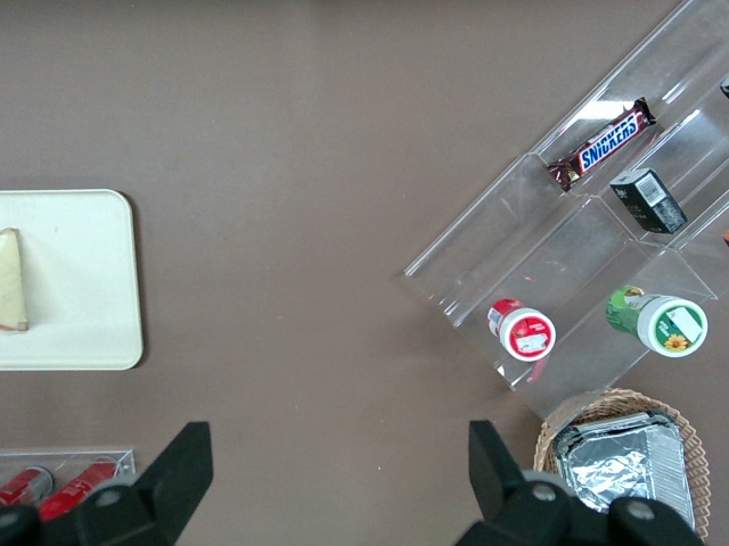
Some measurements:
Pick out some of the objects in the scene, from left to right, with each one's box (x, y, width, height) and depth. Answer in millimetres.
- red white container: [488, 299, 68, 63]; 420 mm
- chocolate bar: [548, 98, 107, 93]; 524 mm
- black small box: [611, 168, 76, 66]; 460 mm

